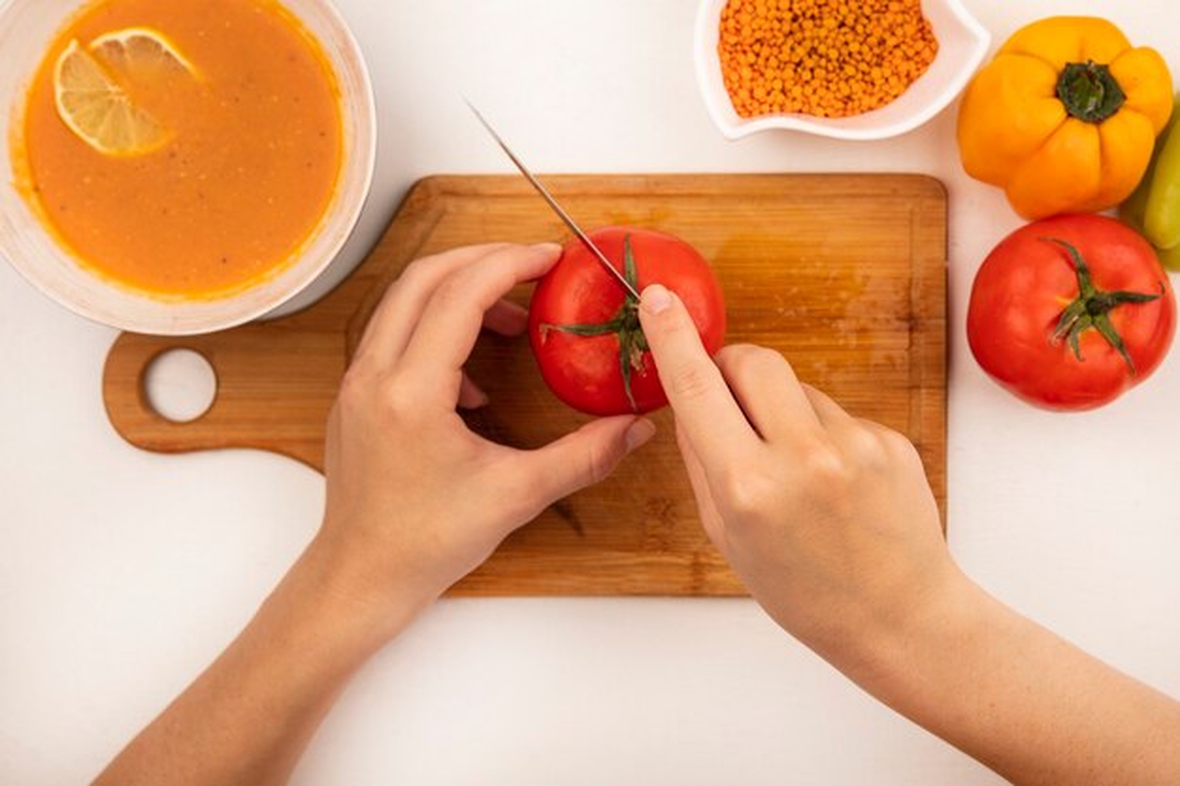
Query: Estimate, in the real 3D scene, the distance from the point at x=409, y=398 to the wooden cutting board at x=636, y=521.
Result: 4.7 inches
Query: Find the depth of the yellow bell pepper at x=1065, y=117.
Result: 26.8 inches
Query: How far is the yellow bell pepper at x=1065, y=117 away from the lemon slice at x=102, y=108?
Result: 14.8 inches
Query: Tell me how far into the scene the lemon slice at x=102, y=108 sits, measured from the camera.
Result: 26.3 inches
